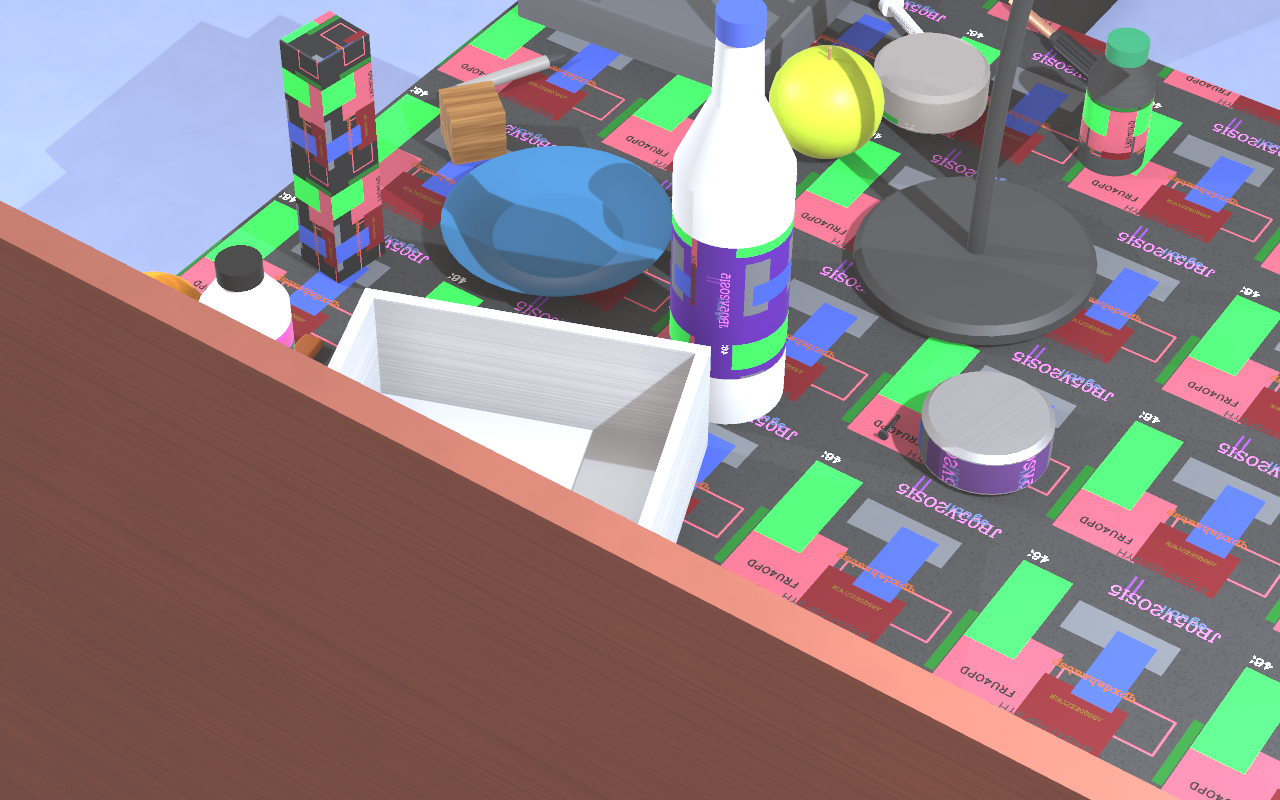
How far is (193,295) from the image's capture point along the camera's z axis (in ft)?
5.780

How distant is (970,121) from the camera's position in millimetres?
1984

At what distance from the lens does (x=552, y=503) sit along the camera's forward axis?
1.163 meters

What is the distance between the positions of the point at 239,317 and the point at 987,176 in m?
0.504

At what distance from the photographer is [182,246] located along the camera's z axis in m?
2.996

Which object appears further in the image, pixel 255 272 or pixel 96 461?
pixel 255 272

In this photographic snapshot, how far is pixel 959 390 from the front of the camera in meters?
1.738

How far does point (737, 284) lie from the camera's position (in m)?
1.681

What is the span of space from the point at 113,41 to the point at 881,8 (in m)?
1.447

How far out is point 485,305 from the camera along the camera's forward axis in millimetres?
1846

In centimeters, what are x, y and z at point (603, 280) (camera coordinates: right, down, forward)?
(-2.5, -8.1, 184.3)

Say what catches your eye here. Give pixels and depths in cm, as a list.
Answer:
- box (333, 145): 178.2 cm
- block (472, 122): 193.2 cm

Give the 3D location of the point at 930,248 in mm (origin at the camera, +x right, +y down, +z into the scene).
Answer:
(199, -104, 1865)

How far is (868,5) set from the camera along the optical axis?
2.099 meters

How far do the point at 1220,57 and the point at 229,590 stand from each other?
85.40 inches

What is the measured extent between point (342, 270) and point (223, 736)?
0.484 m

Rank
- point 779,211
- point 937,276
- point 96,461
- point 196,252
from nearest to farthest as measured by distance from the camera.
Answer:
point 96,461, point 779,211, point 937,276, point 196,252

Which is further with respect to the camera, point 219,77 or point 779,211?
point 219,77
